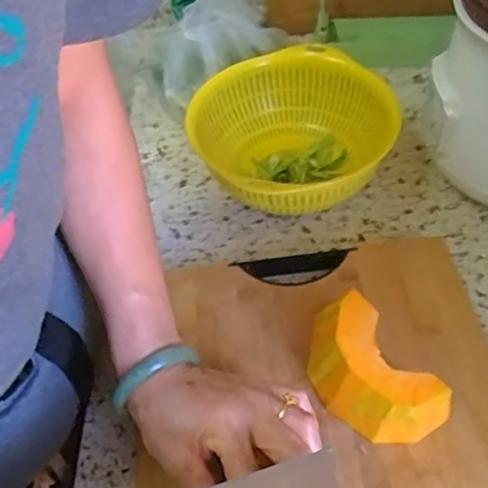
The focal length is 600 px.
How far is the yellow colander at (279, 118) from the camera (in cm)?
64.0
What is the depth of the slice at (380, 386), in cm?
45.6
